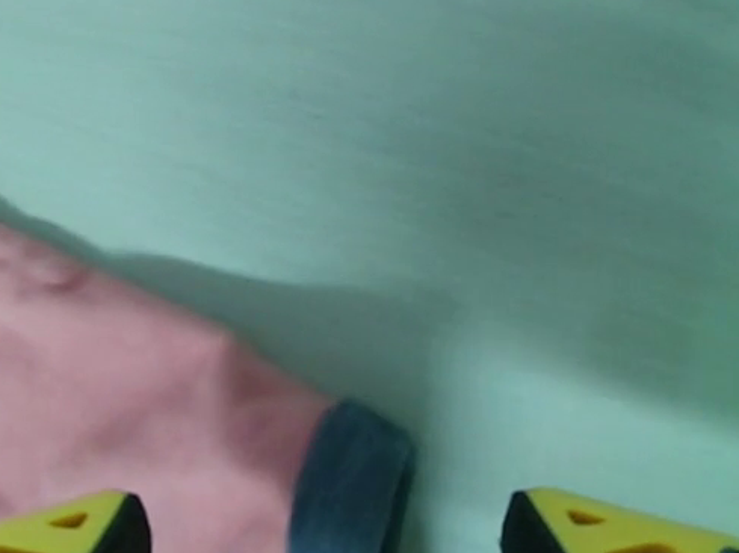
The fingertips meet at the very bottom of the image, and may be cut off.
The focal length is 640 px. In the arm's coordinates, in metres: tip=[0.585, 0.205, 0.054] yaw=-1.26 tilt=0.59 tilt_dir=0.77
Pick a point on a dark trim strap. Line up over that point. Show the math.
Dark trim strap: at (348, 493)
Going straight down, the gripper lands at: (395, 460)
Error right in the image ≈ -0.008 m
Error up in the image ≈ -0.007 m
Image right, in the arm's axes = (cos(yaw), sin(yaw)) = (cos(-1.26), sin(-1.26)) = (0.306, -0.952)
Image up, in the arm's axes = (-sin(yaw), cos(yaw)) = (0.952, 0.306)
Move = error right × image right + error up × image up = -0.008 × (0.306, -0.952) + (-0.007) × (0.952, 0.306) = (-0.009, 0.005) m
Target = tip + move = (0.585, 0.205) + (-0.009, 0.005) = (0.576, 0.210) m
Length of the move = √((-0.009)² + 0.005²) = 0.010 m
Already lined up (within 0.02 m)? 0.010 < 0.02, so yes
